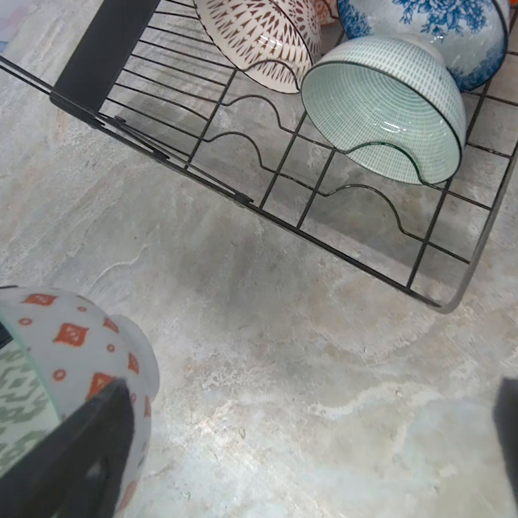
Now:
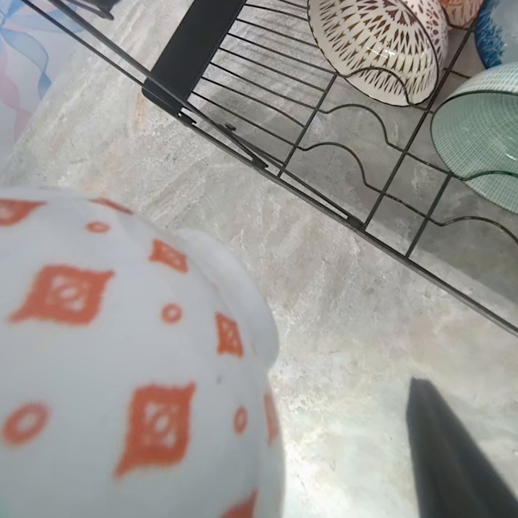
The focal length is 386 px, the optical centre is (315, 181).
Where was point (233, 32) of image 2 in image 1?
[146, 40]
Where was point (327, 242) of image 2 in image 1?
[234, 227]
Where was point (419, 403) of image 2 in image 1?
on the gripper
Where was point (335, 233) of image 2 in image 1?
[241, 217]
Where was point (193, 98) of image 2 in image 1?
[108, 104]
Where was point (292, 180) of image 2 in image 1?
[196, 170]
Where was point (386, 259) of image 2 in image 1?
[286, 234]
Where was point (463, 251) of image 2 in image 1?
[353, 219]
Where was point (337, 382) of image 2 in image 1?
[245, 356]
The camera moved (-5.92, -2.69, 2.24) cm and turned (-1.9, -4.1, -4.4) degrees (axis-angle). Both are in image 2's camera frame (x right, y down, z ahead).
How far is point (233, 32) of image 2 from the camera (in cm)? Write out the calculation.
Match in image 1: (146, 40)
Lens distortion: small, but non-square pixels can throw off triangulation
Estimated depth ≈ 44.5 cm
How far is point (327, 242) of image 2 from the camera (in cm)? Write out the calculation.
Match in image 1: (234, 227)
Lens distortion: small
Corrected for the turn = (234, 227) rotated by (1.9, 4.1, 4.4) degrees = (260, 208)
Disparity in x = 260 − 327 = -67 px
Pixels from centre = 260 − 315 = -55 px
Depth = (focal length × move right − pixels from centre × move ahead) ÷ disparity = (386 × (-5.92) − (-55) × 2.24) ÷ (-67) = (-2285.12 − (-123.2)) ÷ (-67) = -2161.92 ÷ (-67) = 32.3 cm
